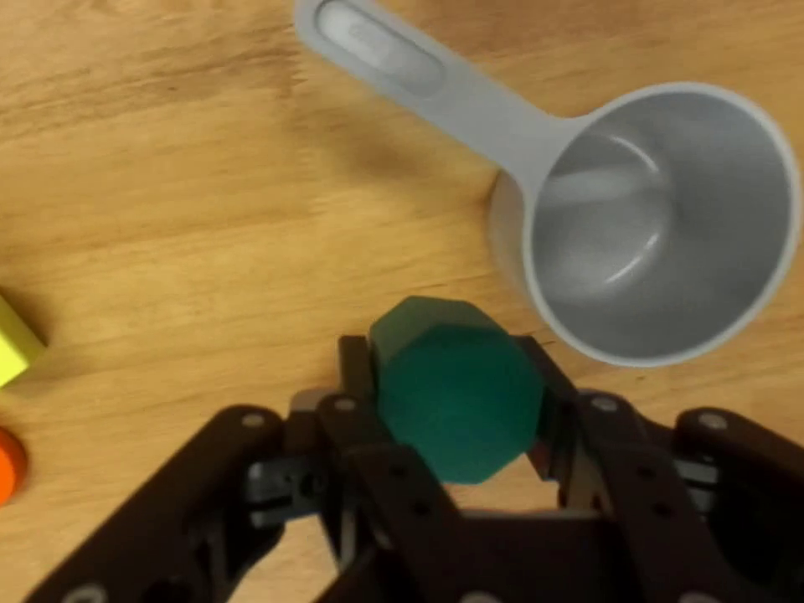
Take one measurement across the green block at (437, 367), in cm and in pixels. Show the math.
Real span ≈ 4.9 cm
Edge pixels: (390, 310), (513, 460)
Apparent span = √((513 − 390)² + (460 − 310)²) = 194 px
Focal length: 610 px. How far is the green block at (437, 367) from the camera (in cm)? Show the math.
Depth = focal length × real span / apparent span = 610 × 4.9 / 194 = 15.4 cm
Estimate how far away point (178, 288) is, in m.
0.242
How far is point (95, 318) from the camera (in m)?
0.243
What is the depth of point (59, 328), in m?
0.243
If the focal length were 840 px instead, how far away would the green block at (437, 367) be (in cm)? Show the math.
Depth = focal length × real span / apparent span = 840 × 4.9 / 194 = 21.2 cm
